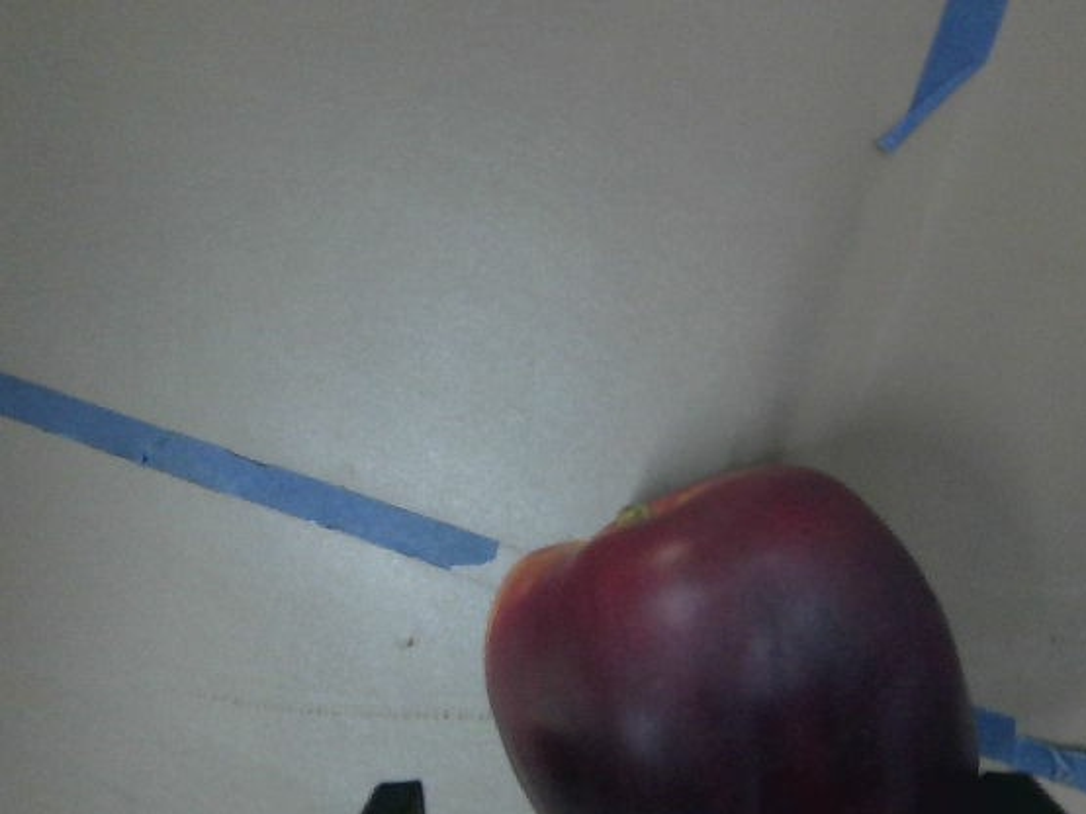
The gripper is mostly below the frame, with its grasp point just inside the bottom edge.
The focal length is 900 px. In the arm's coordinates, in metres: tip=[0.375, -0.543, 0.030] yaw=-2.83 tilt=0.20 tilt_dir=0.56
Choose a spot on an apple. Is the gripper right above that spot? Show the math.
Apple: at (732, 713)
Going straight down, the gripper lands at: (699, 803)
Offset right in the picture ≈ 0.009 m
Offset up in the picture ≈ 0.032 m
Picture right, in the arm's axes = (cos(yaw), sin(yaw)) = (cos(-2.83), sin(-2.83)) = (-0.952, -0.307)
Picture up, in the arm's axes = (-sin(yaw), cos(yaw)) = (0.307, -0.952)
Move = offset right × picture right + offset up × picture up = 0.009 × (-0.952, -0.307) + 0.032 × (0.307, -0.952) = (0.001, -0.033) m
New position = tip + move = (0.375, -0.543) + (0.001, -0.033) = (0.376, -0.576) m
Distance to move = √(0.001² + (-0.033)²) = 0.033 m
Lined up (within 0.02 m)? 0.033 ≥ 0.02, so no
